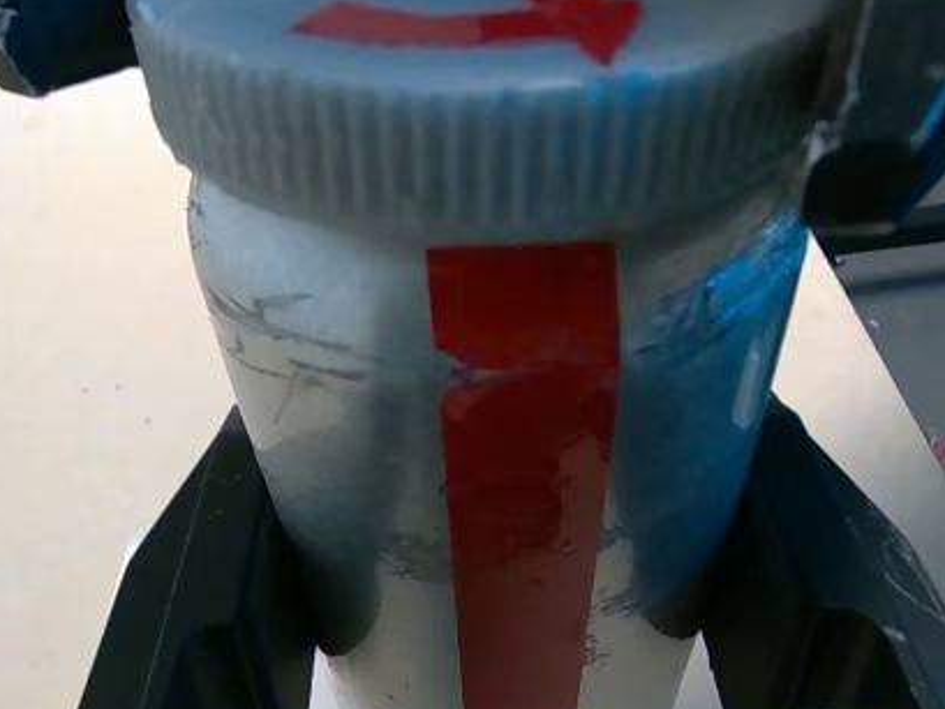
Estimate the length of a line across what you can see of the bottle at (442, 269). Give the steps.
Physical size ≈ 4.8 cm
Edge pixels: (191, 231), (784, 322)
Size in pixels = √((784 − 191)² + (322 − 231)²) = 600 px
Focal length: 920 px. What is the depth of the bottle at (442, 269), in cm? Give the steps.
Distance = focal length × physical size ÷ size in pixels = 920 × 4.8 ÷ 600 = 7.4 cm
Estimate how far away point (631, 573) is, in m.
0.08
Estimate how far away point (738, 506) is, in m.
0.09
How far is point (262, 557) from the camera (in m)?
0.09
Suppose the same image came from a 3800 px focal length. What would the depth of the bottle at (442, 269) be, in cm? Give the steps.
Distance = focal length × physical size ÷ size in pixels = 3800 × 4.8 ÷ 600 = 30.4 cm
